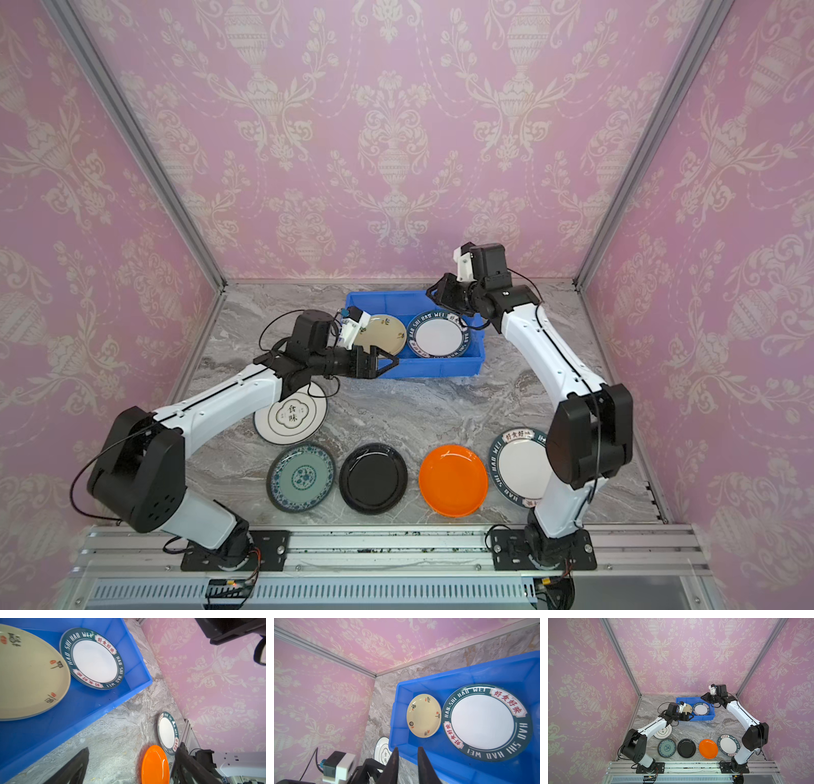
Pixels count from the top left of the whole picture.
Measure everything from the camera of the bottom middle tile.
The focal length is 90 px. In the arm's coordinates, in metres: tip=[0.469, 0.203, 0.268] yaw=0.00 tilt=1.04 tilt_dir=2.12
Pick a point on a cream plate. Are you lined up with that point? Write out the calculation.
Cream plate: pixel (423, 715)
Where the gripper would land, going straight down: (462, 741)
Offset right in the picture: about -0.119 m
Offset up in the picture: about 0.083 m
Picture right, in the arm's axes = (cos(yaw), sin(yaw)) = (cos(0.00), sin(0.00)) = (1.000, 0.000)
Picture up, in the arm's axes = (-sin(yaw), cos(yaw)) = (0.000, 1.000)
Move = offset right * picture right + offset up * picture up = -0.119 * (1.000, 0.000) + 0.083 * (0.000, 1.000) = (-0.119, 0.083) m
Goal = tip + move = (0.469, 0.203) + (-0.119, 0.083) = (0.350, 0.286) m
Length of the move = sqrt((-0.119)^2 + 0.083^2) = 0.145 m
Lined up (within 0.02 m)? 0.145 >= 0.02, so no
